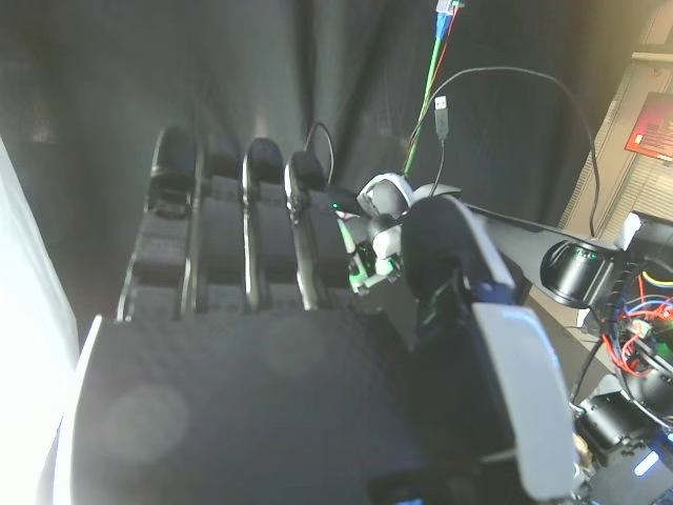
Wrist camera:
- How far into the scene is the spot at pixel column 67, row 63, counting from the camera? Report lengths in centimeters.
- Approx. 59.8 cm.
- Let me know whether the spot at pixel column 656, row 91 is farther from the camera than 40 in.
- Yes.
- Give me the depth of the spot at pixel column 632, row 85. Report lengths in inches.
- Approx. 81.5 in.
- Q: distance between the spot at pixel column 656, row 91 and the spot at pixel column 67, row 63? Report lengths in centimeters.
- Approx. 288.1 cm.
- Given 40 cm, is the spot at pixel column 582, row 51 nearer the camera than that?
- No.
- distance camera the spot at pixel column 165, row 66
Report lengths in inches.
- Approx. 25.5 in.
